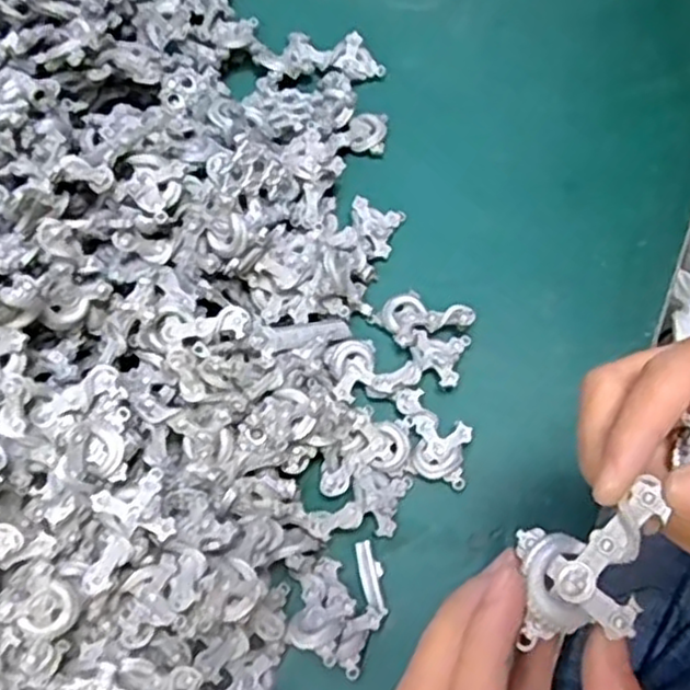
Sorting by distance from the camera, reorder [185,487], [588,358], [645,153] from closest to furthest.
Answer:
[185,487] < [588,358] < [645,153]

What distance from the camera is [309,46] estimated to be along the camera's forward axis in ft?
1.502

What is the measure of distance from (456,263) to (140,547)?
209 mm

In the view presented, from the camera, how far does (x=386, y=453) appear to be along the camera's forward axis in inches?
14.02

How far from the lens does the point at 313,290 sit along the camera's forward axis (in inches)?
14.54

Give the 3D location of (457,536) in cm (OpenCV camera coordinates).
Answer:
(5.2, 8.8, 34.7)

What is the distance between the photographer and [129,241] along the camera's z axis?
13.36 inches

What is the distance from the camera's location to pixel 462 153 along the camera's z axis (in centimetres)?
43.2

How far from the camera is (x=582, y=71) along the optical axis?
0.457 m

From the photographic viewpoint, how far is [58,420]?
12.41 inches

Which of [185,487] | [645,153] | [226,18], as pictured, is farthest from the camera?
[226,18]

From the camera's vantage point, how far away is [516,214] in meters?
0.417

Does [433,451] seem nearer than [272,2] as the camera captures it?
Yes

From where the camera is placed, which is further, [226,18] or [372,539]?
[226,18]

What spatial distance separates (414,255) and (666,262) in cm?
12.9

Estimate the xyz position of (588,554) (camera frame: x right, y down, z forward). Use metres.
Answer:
(0.061, 0.052, 0.186)

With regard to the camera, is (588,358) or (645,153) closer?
(588,358)

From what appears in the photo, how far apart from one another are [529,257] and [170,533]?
227 mm

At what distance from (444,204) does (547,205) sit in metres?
0.056

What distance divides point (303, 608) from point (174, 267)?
16.0 centimetres

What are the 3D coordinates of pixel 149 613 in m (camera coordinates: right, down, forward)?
(-0.076, 0.106, 0.304)

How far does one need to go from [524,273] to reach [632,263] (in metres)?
0.056

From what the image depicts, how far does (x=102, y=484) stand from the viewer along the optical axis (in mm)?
313
